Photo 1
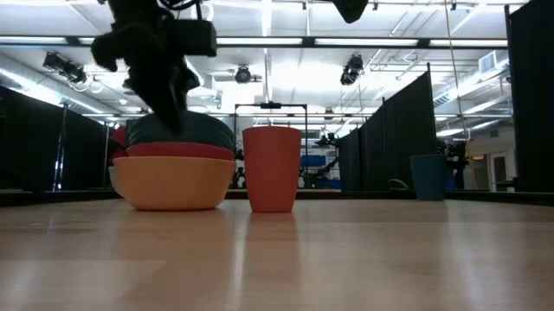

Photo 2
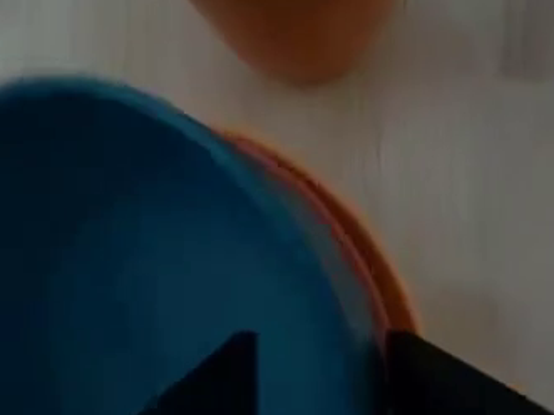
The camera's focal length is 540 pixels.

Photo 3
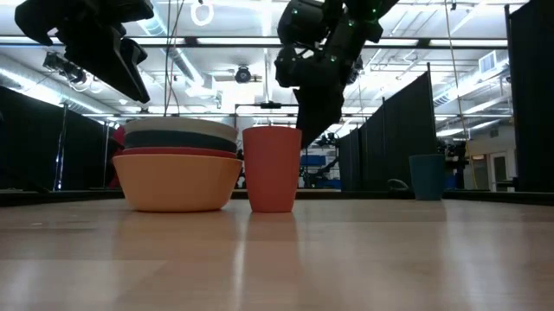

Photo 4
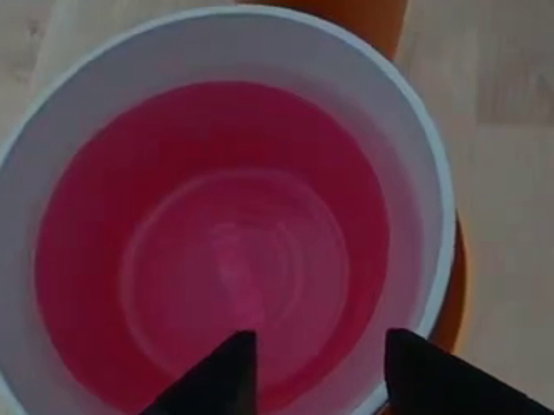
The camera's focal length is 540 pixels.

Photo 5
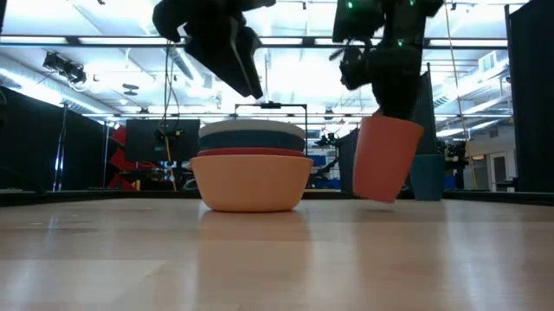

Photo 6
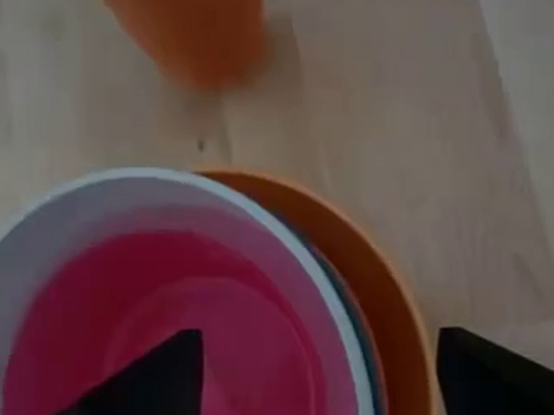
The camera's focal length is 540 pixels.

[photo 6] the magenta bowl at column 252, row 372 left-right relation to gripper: left
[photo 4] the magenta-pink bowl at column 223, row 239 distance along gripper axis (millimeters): 111
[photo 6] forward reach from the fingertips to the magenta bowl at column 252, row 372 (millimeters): 90
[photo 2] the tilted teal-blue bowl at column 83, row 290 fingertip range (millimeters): 84
